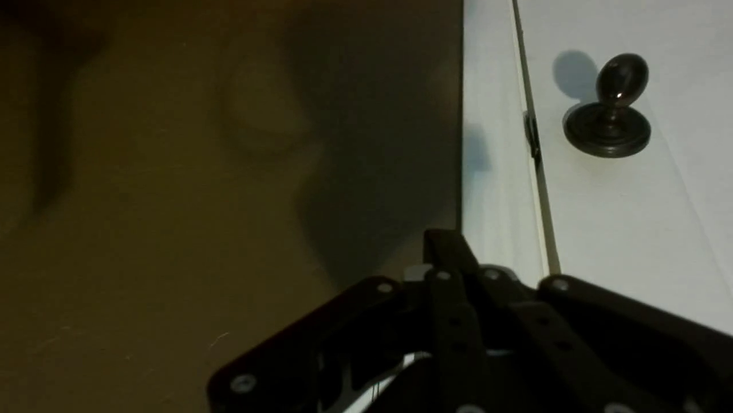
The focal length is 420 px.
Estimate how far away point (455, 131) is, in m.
0.399
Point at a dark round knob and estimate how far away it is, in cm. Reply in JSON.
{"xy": [608, 129], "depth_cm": 35.6}
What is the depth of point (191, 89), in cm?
54.1
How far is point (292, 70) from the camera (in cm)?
51.9
